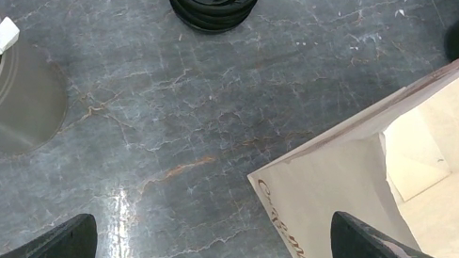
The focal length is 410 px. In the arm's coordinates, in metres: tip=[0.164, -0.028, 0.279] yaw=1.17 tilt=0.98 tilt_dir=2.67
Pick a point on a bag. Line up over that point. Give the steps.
Bag: pixel (321, 189)
Spot straight below the gripper: (187, 213)
Error right in the picture ≈ 0.075 m
Error up in the picture ≈ 0.015 m
Picture right, in the arm's axes = (cos(yaw), sin(yaw)) = (cos(1.17), sin(1.17)) = (0.390, 0.921)
Picture up, in the arm's axes = (-sin(yaw), cos(yaw)) = (-0.921, 0.390)
Move = error right * picture right + error up * picture up = 0.075 * (0.390, 0.921) + 0.015 * (-0.921, 0.390) = (0.015, 0.075) m
New position = tip + move = (0.164, -0.028) + (0.015, 0.075) = (0.179, 0.047) m
Length of the move = sqrt(0.015^2 + 0.075^2) = 0.076 m
Lined up already (within 0.02 m)? 0.076 >= 0.02, so no
